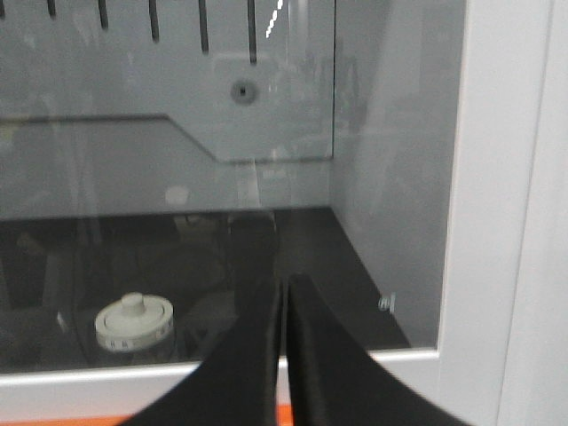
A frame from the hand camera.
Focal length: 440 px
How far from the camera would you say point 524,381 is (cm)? 33.9 centimeters
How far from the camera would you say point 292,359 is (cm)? 10.4 centimeters
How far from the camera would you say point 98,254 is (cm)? 80.7 centimeters
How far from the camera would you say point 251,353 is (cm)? 7.9 centimeters
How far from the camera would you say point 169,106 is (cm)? 92.5 centimeters
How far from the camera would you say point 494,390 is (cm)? 35.4 centimeters
